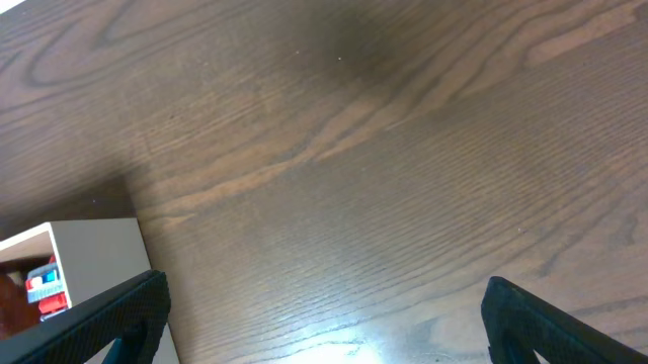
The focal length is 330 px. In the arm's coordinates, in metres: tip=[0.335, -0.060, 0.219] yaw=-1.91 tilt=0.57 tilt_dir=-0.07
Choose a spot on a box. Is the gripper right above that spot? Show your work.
Box: pixel (91, 252)
Spot straight below the gripper: (362, 245)
Offset right in the picture ≈ -0.232 m
Offset up in the picture ≈ -0.006 m
Picture right, in the arm's axes = (cos(yaw), sin(yaw)) = (cos(-1.91), sin(-1.91)) = (-0.333, -0.943)
Picture up, in the arm's axes = (-sin(yaw), cos(yaw)) = (0.943, -0.333)
Move = offset right * picture right + offset up * picture up = -0.232 * (-0.333, -0.943) + (-0.006) * (0.943, -0.333) = (0.072, 0.221) m
Goal = tip + move = (0.335, -0.060) + (0.072, 0.221) = (0.407, 0.161) m
Length of the move = sqrt(0.072^2 + 0.221^2) = 0.232 m
Lined up (within 0.02 m)? 0.232 >= 0.02, so no
